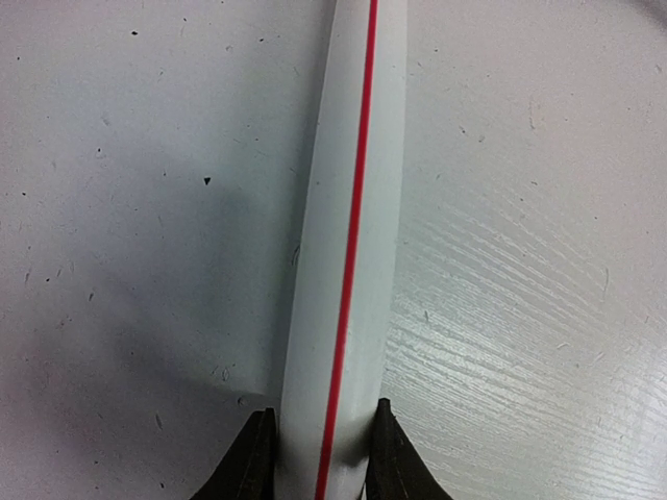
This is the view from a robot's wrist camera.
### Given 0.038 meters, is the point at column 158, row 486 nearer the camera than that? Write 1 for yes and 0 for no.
0

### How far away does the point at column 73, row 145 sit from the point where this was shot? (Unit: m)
I'd say 0.11 meters.

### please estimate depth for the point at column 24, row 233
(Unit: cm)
11 centimeters or so.

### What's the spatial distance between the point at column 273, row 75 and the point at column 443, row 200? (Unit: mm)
I'd say 74 millimeters.

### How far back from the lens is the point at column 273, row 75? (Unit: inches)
Roughly 5 inches from the viewpoint.

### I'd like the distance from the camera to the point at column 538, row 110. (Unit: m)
Maybe 0.12 meters.

